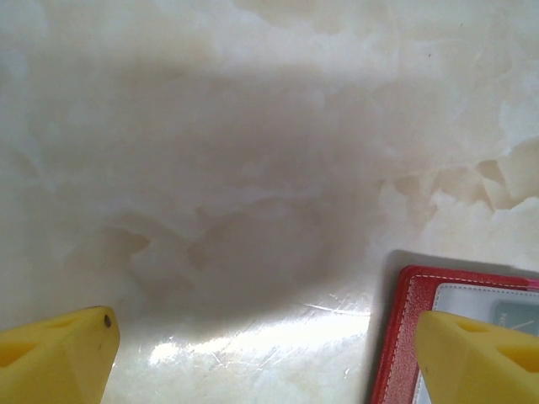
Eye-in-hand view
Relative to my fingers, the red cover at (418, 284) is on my right.
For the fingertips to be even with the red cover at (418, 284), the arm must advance 0.025 metres.
